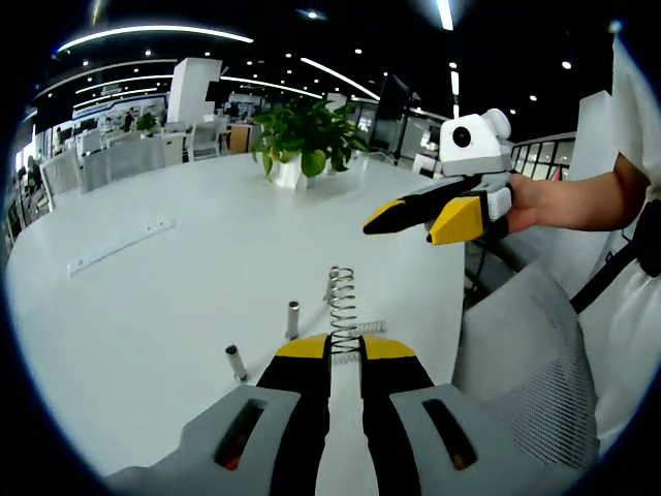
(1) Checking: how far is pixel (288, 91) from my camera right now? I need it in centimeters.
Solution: 508.1 cm.
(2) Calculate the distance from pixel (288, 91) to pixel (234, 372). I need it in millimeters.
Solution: 6802 mm.
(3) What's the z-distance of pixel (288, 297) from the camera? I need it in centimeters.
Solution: 29.9 cm.
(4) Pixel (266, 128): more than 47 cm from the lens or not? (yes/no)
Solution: Yes.
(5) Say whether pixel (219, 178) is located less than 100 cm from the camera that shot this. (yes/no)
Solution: Yes.
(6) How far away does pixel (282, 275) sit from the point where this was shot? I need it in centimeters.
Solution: 33.6 cm.
